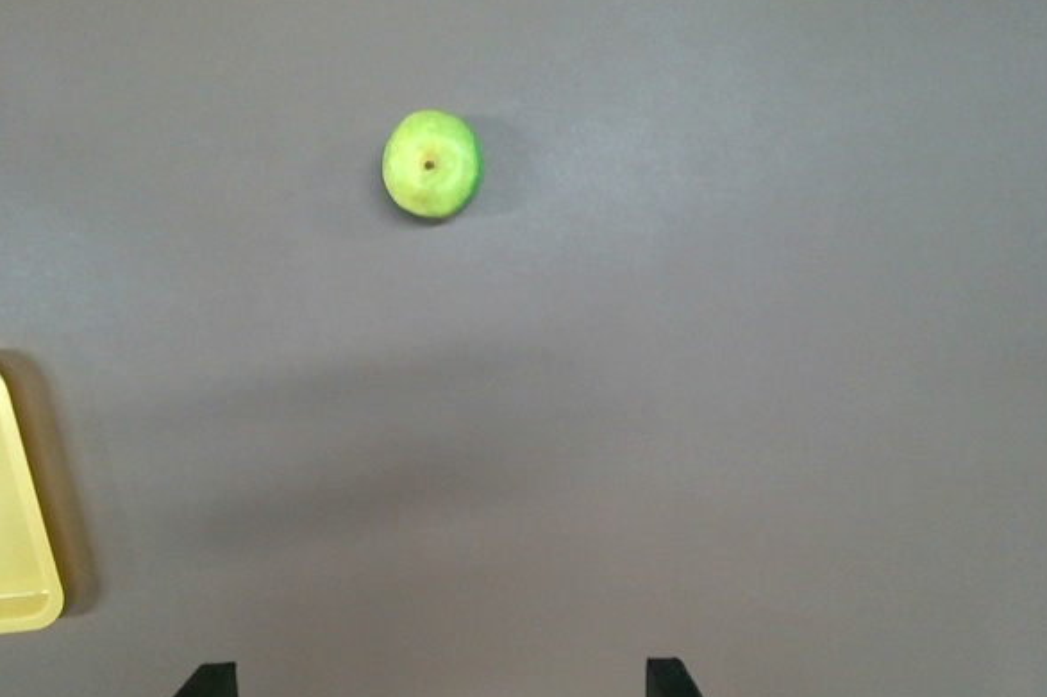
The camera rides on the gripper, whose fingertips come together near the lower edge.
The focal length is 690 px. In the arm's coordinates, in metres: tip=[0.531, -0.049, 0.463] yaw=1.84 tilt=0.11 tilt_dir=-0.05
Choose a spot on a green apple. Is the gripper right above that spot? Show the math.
Green apple: pixel (431, 163)
Going straight down, the gripper lands at: (488, 374)
Error right in the picture ≈ -0.039 m
Error up in the picture ≈ 0.171 m
Picture right, in the arm's axes = (cos(yaw), sin(yaw)) = (cos(1.84), sin(1.84)) = (-0.266, 0.964)
Picture up, in the arm's axes = (-sin(yaw), cos(yaw)) = (-0.964, -0.266)
Move = error right × picture right + error up × picture up = -0.039 × (-0.266, 0.964) + 0.171 × (-0.964, -0.266) = (-0.154, -0.083) m
Goal = tip + move = (0.531, -0.049) + (-0.154, -0.083) = (0.377, -0.132) m
Length of the move = √((-0.154)² + (-0.083)²) = 0.175 m
Lined up (within 0.02 m)? 0.175 ≥ 0.02, so no
